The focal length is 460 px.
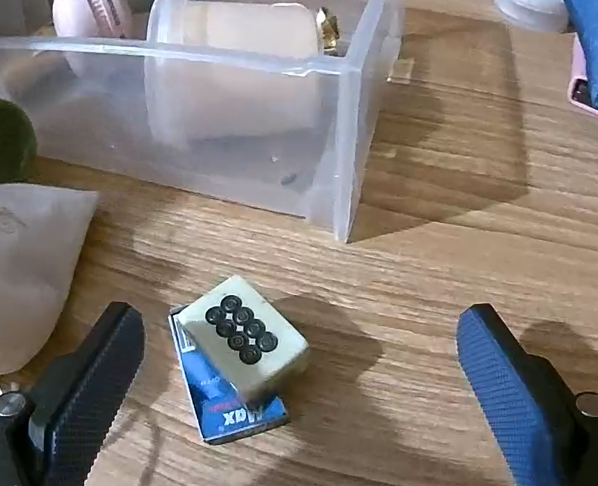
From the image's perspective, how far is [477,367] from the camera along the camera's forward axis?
0.102 m

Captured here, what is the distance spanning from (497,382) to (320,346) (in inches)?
2.76

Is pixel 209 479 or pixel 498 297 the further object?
pixel 498 297

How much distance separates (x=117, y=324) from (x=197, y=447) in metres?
0.055

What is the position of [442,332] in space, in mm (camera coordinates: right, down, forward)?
(49, 32, 152)

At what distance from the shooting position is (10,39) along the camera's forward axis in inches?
5.62

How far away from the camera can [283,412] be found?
131 millimetres

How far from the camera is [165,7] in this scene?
158 mm

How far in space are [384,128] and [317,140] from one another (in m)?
0.086

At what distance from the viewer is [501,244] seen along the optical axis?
172 millimetres

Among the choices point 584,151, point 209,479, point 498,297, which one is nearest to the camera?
point 209,479

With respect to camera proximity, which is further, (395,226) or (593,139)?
(593,139)

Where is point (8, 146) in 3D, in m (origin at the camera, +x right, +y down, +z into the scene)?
(-0.126, -0.038, 0.167)

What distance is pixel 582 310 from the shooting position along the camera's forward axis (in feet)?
0.498

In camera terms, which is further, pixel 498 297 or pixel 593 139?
pixel 593 139

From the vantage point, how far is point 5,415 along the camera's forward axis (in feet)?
0.222

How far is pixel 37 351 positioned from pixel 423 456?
0.133 meters

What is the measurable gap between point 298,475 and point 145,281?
3.55 inches

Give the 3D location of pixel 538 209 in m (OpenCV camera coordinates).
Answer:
(0.105, -0.013, 0.181)

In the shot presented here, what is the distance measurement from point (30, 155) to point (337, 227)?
14.0 centimetres

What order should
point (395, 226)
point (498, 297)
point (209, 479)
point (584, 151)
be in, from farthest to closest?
1. point (584, 151)
2. point (395, 226)
3. point (498, 297)
4. point (209, 479)

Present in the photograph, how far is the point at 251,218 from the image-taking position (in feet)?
0.604

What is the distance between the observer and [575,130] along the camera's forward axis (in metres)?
0.211
